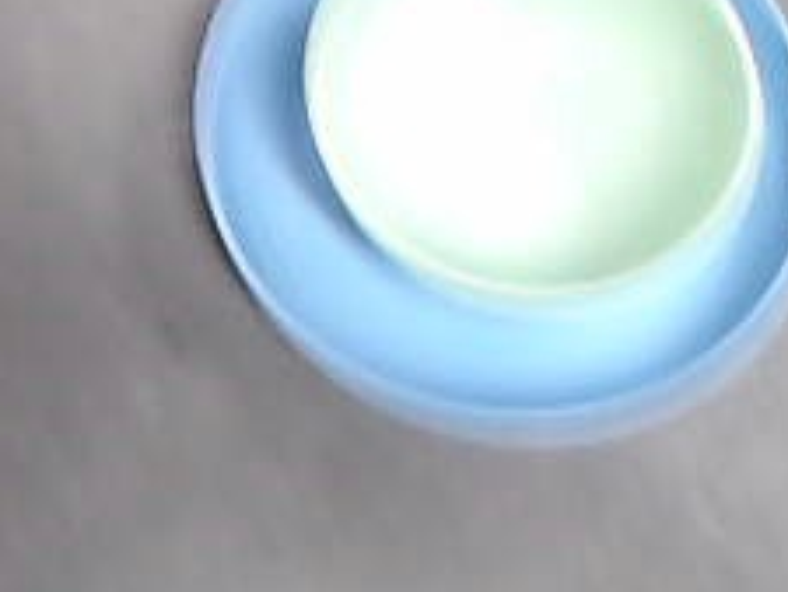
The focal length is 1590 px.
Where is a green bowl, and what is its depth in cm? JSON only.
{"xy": [530, 82], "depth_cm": 53.6}
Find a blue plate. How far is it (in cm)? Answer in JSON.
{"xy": [593, 369], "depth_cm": 49.9}
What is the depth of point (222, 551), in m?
0.473
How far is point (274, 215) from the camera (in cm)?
50.4
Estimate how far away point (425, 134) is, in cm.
52.2
